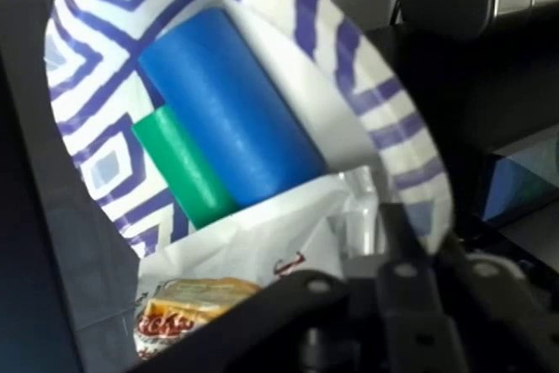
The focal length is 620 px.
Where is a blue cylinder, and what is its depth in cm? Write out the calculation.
Position in the image: (230, 104)
Edge pixels: (192, 138), (274, 84)
Span in pixels = sqrt((274 - 192)^2 + (138 - 84)^2) = 98 px
Actual span ≈ 3.2 cm
Distance from the camera = focal length * actual span / span in pixels = 620 * 3.2 / 98 = 20.2 cm
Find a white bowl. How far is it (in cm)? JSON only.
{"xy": [362, 75], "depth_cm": 13.1}
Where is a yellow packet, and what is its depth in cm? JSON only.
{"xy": [198, 303], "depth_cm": 18.7}
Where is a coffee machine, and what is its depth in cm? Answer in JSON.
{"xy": [558, 67], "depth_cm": 53.6}
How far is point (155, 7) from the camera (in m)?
0.19
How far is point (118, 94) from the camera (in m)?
0.22
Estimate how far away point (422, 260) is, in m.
0.13
